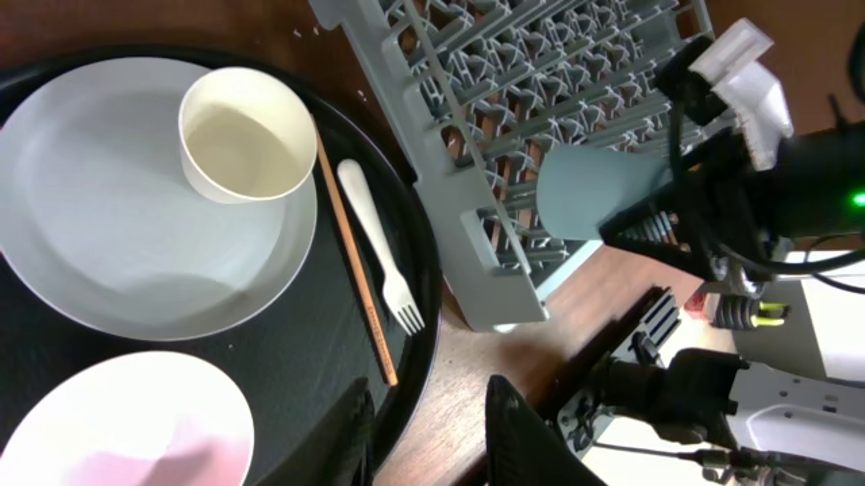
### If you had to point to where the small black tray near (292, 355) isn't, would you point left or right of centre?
right

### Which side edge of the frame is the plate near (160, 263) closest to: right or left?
left

